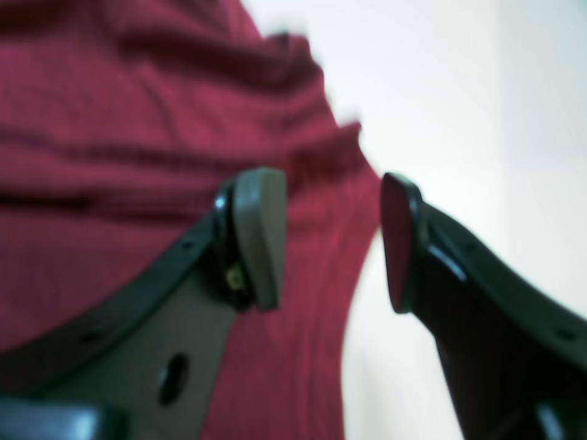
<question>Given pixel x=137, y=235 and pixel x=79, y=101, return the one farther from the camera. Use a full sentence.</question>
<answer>From the camera's viewpoint, the farther of pixel x=137, y=235 and pixel x=79, y=101 is pixel x=79, y=101.</answer>
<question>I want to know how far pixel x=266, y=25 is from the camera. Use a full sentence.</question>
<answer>Pixel x=266, y=25 is at a depth of 0.249m.</answer>
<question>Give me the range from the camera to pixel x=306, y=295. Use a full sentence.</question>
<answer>Pixel x=306, y=295 has a depth from the camera of 0.181m.</answer>
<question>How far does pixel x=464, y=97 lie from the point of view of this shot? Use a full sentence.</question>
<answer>Looking through the camera, pixel x=464, y=97 is about 0.247m away.</answer>
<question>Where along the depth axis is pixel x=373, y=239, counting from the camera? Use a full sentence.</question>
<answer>The range from the camera to pixel x=373, y=239 is 0.196m.</answer>
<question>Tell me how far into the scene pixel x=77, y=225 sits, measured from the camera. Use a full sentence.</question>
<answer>The range from the camera to pixel x=77, y=225 is 0.184m.</answer>
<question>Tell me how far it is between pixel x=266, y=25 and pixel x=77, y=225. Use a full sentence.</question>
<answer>The distance from pixel x=266, y=25 to pixel x=77, y=225 is 0.183m.</answer>
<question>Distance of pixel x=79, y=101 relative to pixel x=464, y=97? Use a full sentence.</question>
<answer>As the crow flies, pixel x=464, y=97 to pixel x=79, y=101 is 0.260m.</answer>
